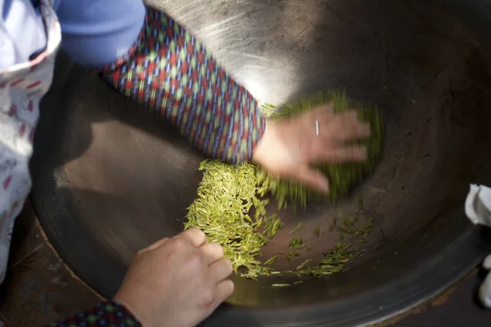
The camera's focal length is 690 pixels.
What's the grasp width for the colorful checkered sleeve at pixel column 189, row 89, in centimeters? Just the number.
10.8
